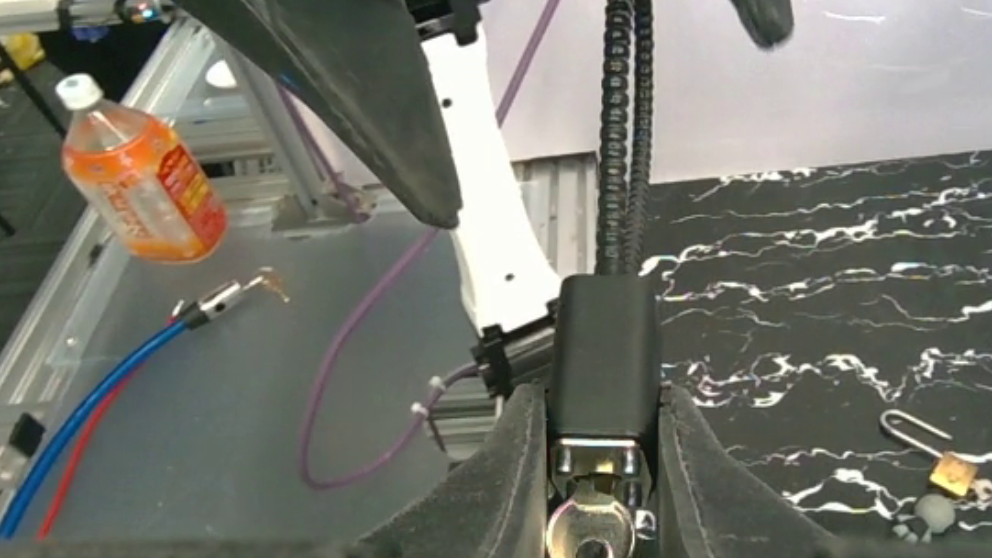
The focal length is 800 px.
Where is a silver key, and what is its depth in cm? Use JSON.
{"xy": [591, 538], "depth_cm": 12.3}
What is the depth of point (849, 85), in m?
0.81
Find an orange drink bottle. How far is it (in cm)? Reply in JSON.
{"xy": [142, 182], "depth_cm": 73.7}
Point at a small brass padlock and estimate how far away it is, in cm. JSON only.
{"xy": [948, 474], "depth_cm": 58.5}
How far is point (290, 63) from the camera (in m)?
0.18
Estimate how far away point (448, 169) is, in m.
0.20
